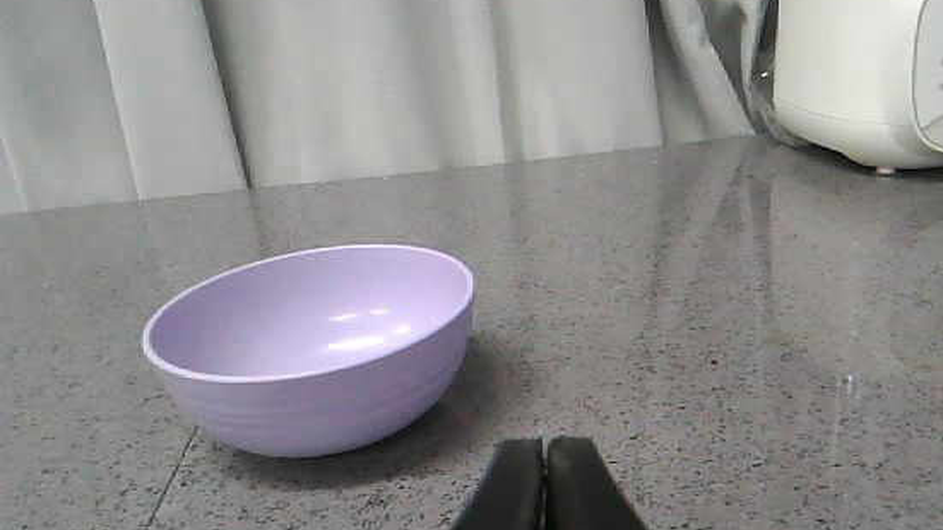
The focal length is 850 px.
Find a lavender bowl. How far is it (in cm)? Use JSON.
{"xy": [310, 351], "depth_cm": 40.4}
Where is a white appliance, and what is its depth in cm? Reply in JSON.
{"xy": [937, 26], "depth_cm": 56.9}
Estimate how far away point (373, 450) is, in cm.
35.3
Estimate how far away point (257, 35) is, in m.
0.738
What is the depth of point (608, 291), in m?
0.491
